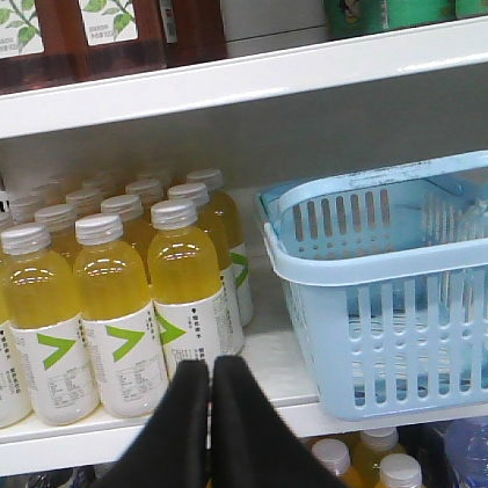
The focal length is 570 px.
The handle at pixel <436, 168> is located 33.5cm from the end effector's fingertips.
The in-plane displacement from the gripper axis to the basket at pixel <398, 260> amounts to 13.3cm right and 7.7cm down.
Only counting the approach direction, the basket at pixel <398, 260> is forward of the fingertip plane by 25.9cm.
